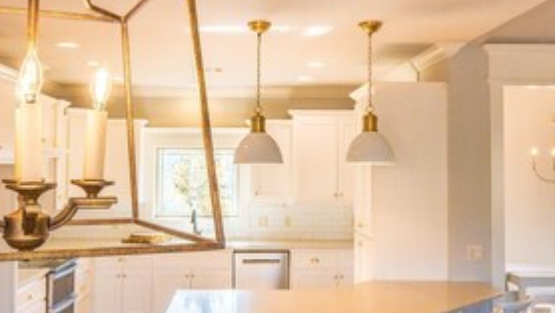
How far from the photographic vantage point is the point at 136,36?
4.53 meters

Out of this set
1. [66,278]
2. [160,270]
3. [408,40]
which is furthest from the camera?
[160,270]

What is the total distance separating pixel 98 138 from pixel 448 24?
3.37 meters

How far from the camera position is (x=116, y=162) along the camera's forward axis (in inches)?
271

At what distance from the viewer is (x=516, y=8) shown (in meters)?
3.78

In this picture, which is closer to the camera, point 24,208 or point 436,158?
point 24,208

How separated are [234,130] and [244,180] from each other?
0.55m

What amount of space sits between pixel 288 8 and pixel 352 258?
11.4ft

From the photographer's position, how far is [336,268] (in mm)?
6658

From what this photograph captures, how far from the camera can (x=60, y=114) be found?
624 centimetres

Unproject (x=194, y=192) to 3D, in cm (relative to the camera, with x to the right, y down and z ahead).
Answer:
(-93, 42, 747)

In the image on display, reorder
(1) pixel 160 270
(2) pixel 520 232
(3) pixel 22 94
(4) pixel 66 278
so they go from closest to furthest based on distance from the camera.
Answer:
(3) pixel 22 94, (4) pixel 66 278, (1) pixel 160 270, (2) pixel 520 232

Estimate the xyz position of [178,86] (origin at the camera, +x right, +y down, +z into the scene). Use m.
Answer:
(-1.05, -0.73, 7.22)

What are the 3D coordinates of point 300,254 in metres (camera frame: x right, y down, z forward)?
(0.23, 1.00, 6.66)

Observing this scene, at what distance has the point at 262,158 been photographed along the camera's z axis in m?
4.50

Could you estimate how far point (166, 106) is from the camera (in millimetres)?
7406

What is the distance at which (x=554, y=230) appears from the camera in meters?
7.99

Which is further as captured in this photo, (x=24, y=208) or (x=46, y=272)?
(x=46, y=272)

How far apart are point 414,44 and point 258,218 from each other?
10.3 feet

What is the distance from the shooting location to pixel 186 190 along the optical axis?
747 cm

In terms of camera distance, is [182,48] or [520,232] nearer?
[182,48]

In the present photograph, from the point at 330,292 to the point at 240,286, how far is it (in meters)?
2.61

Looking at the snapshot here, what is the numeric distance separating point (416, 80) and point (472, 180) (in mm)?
1099
